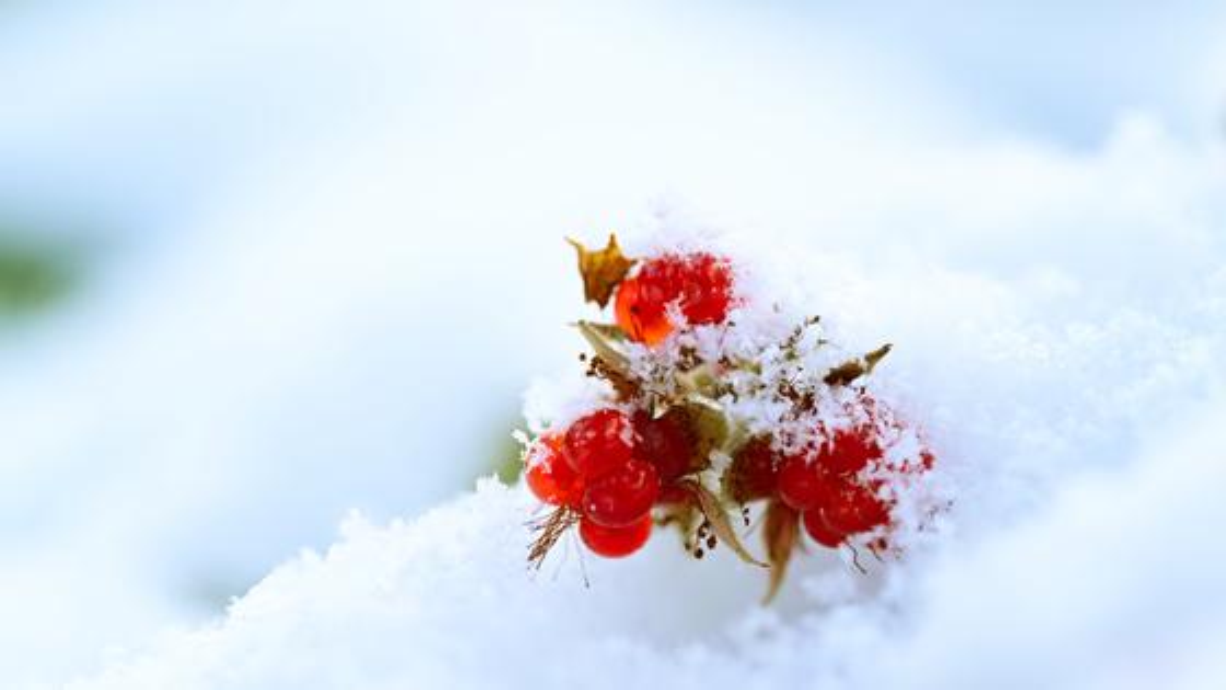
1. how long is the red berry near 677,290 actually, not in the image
0.011 metres
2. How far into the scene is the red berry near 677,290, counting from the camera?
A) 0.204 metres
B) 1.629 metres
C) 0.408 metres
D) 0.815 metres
A)
